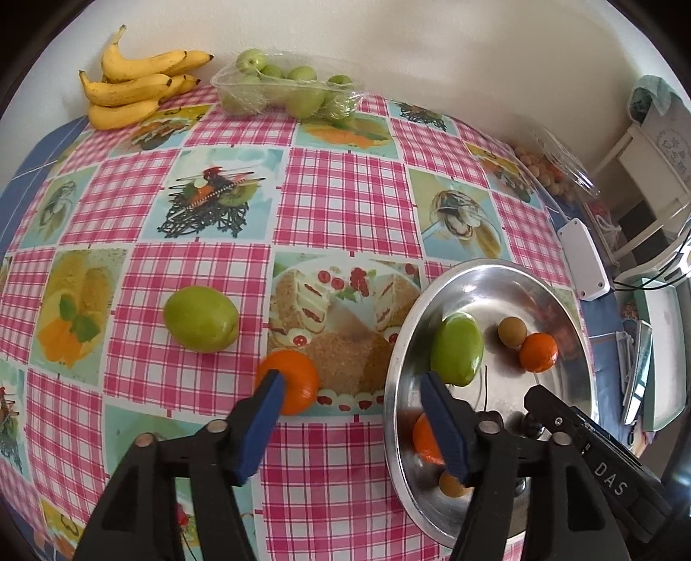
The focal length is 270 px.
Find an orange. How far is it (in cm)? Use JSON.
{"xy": [296, 367], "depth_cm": 13.6}
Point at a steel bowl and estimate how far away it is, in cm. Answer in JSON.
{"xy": [490, 289], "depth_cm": 20.4}
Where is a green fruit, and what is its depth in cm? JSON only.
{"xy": [200, 316], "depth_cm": 12.8}
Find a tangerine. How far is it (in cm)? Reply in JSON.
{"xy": [426, 445], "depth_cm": 13.7}
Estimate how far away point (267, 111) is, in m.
0.240
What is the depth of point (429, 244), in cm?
22.4
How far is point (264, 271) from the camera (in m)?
0.180
